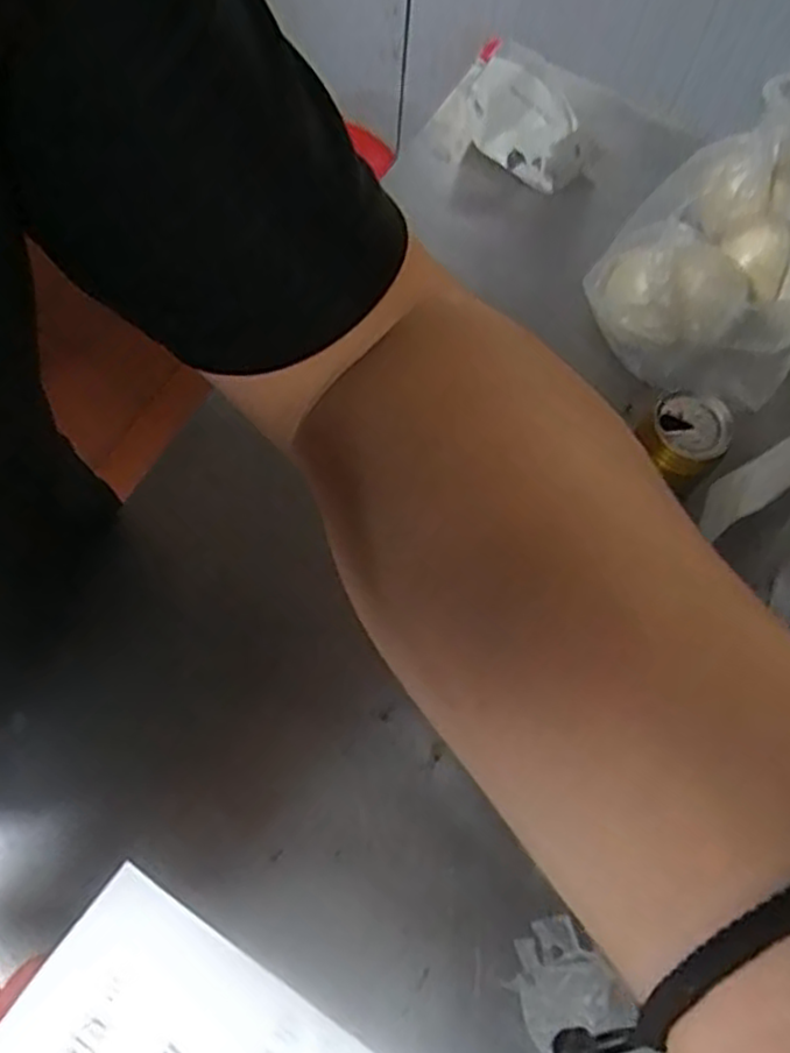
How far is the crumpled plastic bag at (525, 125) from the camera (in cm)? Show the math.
Edge pixels: (470, 90), (581, 167)
Physical span ~ 12.3 cm
Span in the image = sqrt((581 - 470)**2 + (167 - 90)**2) = 135 px
Focal length ~ 830 px
Distance = focal length * physical span / span in the image = 830 * 12.3 / 135 = 75.6 cm
